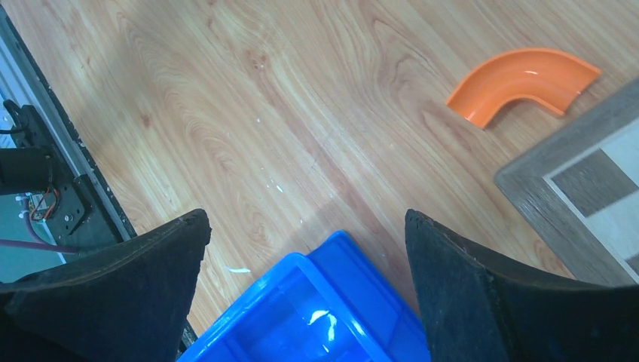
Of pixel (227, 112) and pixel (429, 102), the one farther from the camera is pixel (227, 112).
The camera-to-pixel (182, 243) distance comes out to 0.120m.
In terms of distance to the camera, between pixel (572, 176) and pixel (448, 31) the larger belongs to pixel (448, 31).
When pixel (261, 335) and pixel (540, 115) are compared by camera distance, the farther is pixel (261, 335).
